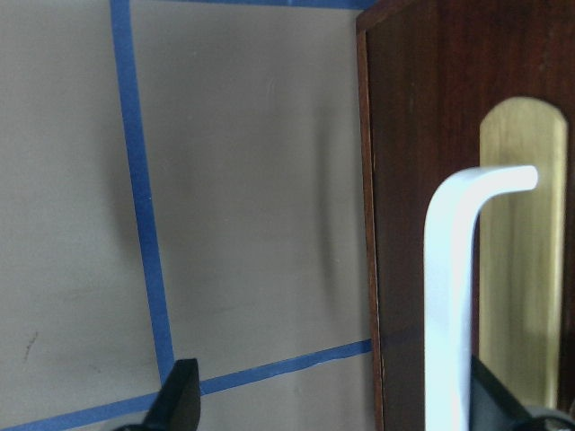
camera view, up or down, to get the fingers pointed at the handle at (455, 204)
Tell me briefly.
The gripper should go up.
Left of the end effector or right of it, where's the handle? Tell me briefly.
From what I can see, right.
